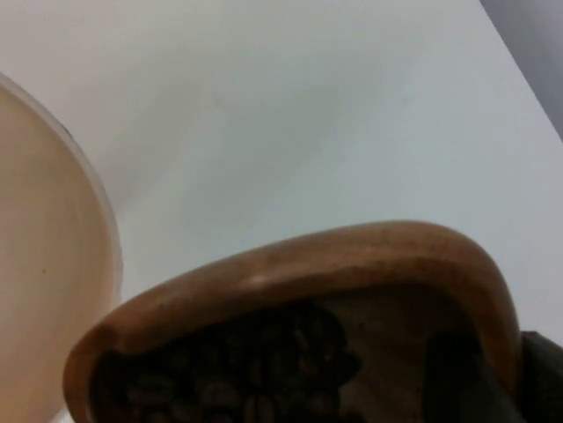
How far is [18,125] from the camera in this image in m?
0.306

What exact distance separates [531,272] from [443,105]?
0.536 feet

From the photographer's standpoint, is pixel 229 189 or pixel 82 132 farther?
pixel 229 189

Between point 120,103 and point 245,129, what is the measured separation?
0.082 meters

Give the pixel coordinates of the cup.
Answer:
(351, 265)

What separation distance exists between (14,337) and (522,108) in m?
0.418

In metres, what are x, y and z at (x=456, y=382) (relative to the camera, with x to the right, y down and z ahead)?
(0.031, 0.027, 0.095)

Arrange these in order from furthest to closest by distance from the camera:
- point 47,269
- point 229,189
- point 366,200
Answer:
1. point 366,200
2. point 229,189
3. point 47,269

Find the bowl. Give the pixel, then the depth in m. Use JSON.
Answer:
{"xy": [44, 265], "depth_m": 0.315}

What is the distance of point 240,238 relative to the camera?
0.364 m

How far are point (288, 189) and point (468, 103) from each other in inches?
6.75

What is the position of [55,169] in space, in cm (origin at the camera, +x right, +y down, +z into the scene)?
(-13.2, -3.4, 31.8)

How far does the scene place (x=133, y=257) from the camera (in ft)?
1.111

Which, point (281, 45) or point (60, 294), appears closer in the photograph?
point (60, 294)

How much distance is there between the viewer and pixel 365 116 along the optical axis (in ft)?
1.310

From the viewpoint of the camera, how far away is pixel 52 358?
1.039 ft

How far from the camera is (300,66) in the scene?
1.243ft

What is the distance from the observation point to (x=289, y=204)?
37.7 centimetres

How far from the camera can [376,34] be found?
1.317ft
